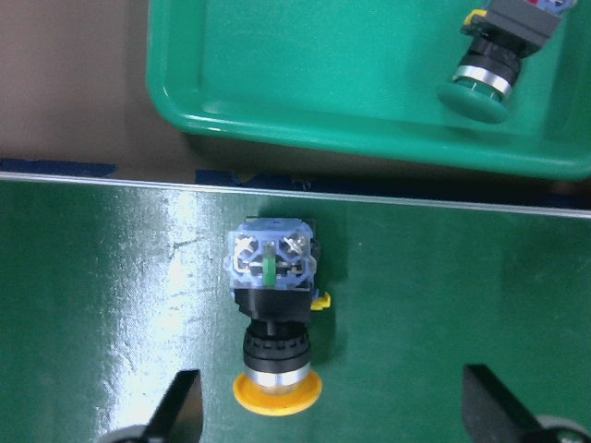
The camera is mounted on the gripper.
camera-to-point (x=540, y=108) distance - 23 centimeters
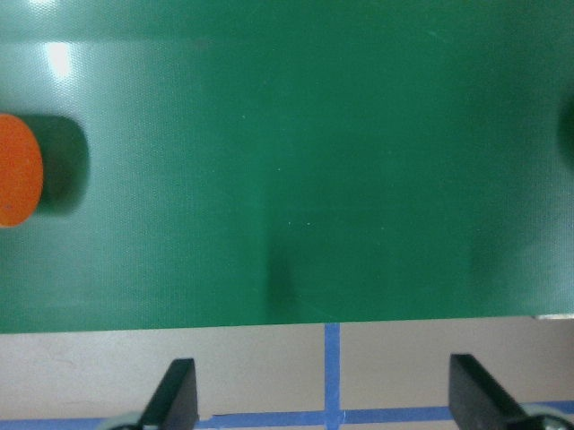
camera-to-point (x=72, y=94) distance - 19 centimeters
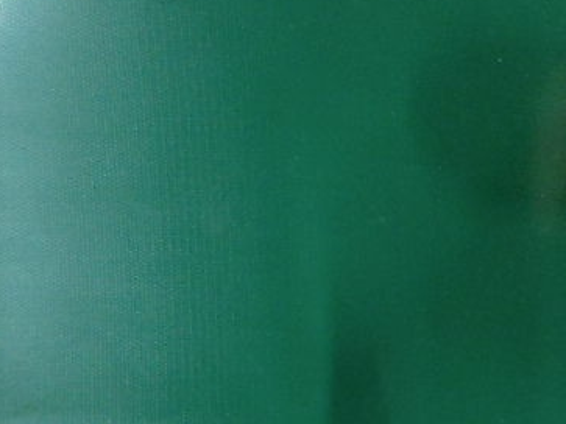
camera-to-point (x=332, y=127) distance - 19 centimeters
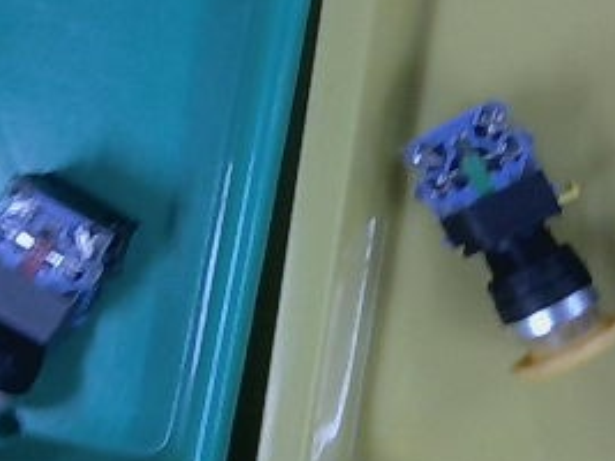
camera-to-point (x=284, y=197) distance - 31 centimeters
